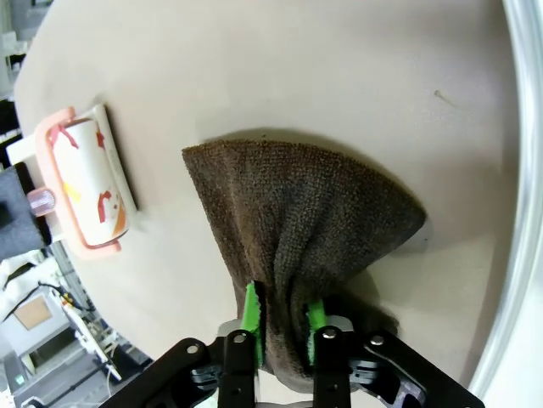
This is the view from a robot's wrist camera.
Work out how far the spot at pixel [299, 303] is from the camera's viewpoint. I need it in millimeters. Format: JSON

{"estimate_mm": 138}

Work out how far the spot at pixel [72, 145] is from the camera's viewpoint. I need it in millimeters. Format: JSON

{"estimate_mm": 215}

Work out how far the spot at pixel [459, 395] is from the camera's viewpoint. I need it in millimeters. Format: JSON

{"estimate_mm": 67}

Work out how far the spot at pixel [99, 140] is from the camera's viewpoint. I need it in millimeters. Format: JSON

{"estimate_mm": 234}

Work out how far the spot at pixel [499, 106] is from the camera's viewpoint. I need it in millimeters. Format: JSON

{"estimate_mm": 88}

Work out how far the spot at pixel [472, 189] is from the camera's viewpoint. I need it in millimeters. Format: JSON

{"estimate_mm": 108}

